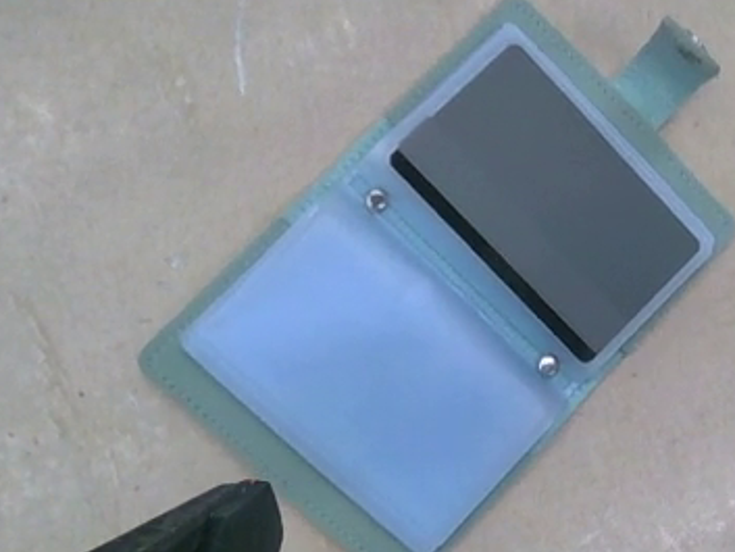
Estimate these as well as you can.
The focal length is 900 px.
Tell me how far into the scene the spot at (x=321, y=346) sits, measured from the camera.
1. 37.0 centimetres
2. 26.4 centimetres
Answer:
2
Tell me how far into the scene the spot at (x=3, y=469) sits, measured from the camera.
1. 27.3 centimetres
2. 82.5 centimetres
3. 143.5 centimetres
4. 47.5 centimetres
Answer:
1
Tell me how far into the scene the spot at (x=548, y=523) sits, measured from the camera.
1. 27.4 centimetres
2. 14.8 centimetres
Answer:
1
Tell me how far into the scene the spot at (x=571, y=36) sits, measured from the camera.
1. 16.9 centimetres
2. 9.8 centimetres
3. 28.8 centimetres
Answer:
3
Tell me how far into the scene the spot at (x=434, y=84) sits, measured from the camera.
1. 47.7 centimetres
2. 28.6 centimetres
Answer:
2
